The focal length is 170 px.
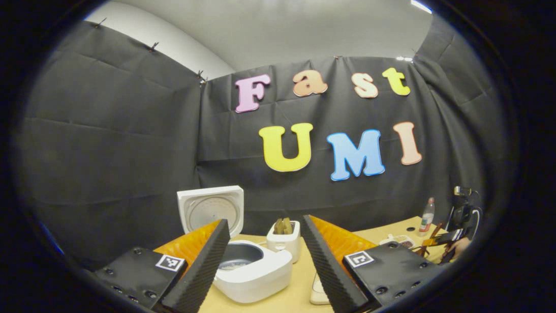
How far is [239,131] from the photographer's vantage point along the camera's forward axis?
3.966ft

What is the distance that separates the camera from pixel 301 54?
260.0 cm

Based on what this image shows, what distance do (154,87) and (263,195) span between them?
119.2 cm

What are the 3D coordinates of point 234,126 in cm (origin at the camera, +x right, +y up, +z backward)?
(-34.1, 26.9, -122.7)

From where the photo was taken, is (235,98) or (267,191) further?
(235,98)

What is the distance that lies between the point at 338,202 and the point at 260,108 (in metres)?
0.95

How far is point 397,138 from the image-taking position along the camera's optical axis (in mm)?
927

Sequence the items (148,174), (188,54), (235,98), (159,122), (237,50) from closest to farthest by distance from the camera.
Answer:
1. (148,174)
2. (159,122)
3. (235,98)
4. (188,54)
5. (237,50)

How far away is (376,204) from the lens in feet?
2.95

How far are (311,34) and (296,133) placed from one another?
2.38 m

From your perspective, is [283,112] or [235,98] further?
[235,98]

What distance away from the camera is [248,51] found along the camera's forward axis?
2.52 meters

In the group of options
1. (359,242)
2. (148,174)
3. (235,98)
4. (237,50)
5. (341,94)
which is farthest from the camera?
(237,50)

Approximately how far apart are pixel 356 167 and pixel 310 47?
2.73 m

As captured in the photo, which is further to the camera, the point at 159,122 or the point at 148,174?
the point at 159,122

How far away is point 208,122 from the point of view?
4.264 ft

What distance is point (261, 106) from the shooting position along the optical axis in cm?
120.1

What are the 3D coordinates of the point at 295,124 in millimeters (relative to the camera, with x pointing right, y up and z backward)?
(121, 246, -1103)

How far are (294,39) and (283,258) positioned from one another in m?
3.22

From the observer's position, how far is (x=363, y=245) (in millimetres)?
88

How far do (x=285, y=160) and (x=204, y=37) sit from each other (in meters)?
2.92

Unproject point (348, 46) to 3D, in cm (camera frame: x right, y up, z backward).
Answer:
(137.9, 223.8, -211.0)

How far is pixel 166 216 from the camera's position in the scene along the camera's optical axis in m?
0.85
